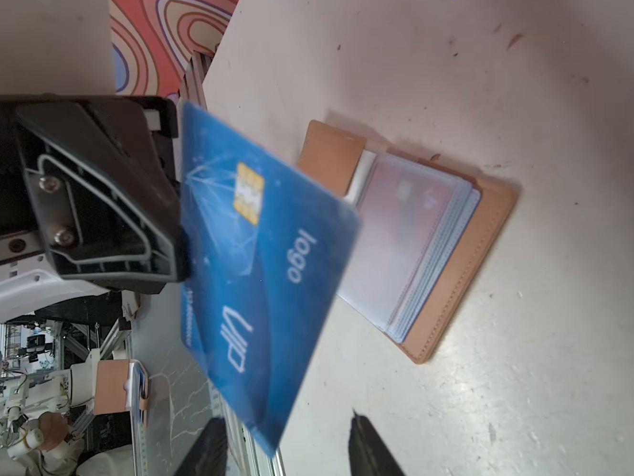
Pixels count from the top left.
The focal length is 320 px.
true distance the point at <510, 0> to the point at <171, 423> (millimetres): 602
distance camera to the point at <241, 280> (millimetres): 79
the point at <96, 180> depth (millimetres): 103
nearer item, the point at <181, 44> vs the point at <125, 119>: point at <125, 119>
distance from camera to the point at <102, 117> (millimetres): 115
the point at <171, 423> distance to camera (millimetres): 488
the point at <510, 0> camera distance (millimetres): 179
